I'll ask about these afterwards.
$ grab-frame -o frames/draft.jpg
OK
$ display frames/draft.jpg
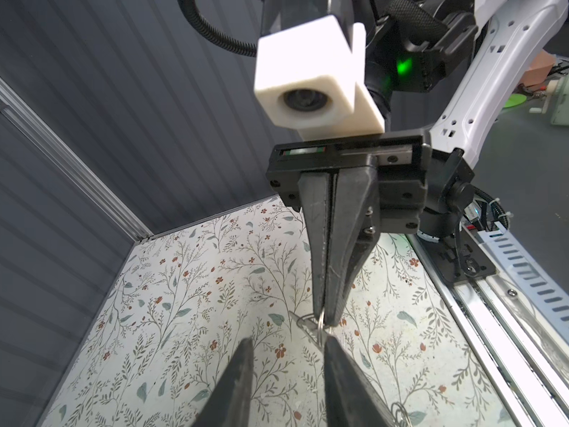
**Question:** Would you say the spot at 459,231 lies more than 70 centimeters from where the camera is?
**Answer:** no

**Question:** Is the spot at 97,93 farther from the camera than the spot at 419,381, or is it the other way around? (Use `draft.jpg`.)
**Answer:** spot at 97,93

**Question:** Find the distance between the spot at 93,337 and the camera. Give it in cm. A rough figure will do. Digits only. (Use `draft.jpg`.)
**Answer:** 53

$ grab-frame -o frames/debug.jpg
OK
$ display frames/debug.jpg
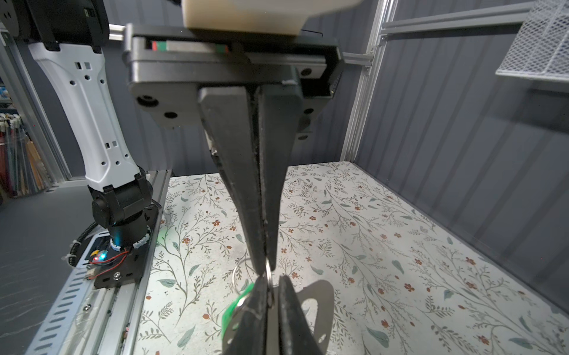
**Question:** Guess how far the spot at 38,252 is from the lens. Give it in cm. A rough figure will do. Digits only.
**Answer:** 39

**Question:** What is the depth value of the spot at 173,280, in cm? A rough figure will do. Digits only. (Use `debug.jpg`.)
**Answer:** 36

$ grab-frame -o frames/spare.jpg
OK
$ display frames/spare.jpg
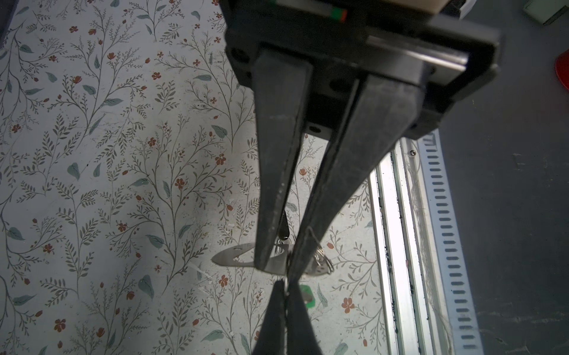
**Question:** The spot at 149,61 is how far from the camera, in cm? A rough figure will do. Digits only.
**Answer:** 39

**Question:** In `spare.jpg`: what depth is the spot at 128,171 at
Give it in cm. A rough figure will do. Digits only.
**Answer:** 34

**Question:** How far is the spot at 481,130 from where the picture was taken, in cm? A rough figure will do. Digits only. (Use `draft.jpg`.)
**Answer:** 31

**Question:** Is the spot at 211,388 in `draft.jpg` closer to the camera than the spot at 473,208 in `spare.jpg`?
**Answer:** no

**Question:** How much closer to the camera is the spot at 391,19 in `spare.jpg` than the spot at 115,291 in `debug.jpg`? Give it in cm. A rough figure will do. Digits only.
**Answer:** 28

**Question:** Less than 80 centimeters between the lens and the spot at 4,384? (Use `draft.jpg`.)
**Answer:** yes

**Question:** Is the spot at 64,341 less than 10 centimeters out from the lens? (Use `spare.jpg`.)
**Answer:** no

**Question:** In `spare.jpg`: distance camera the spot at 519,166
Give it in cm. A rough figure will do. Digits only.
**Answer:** 34

